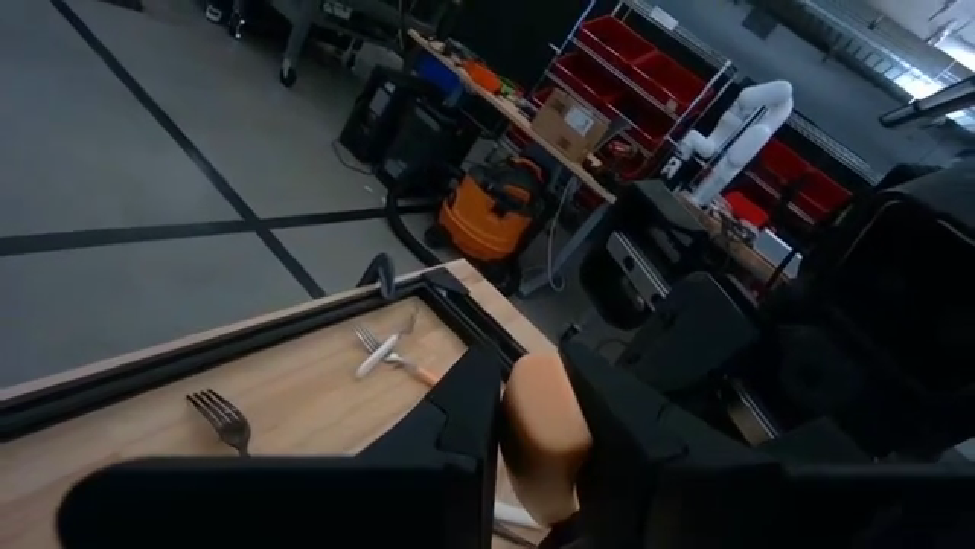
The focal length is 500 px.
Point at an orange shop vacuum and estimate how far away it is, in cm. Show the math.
Position in the image: (489, 223)
Endpoints: (453, 190), (534, 236)
Size in pixels = √((534 - 453)² + (236 - 190)²) = 93 px
Physical size ≈ 53.9 cm
Depth = focal length · physical size / size in pixels = 500 · 53.9 / 93 = 289.8 cm
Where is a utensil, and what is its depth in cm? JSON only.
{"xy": [363, 334], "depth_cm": 59.0}
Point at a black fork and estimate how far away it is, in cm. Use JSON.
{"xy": [224, 417], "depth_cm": 40.5}
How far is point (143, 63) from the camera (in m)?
2.493
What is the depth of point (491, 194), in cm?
266.3
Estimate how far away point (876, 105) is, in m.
3.835
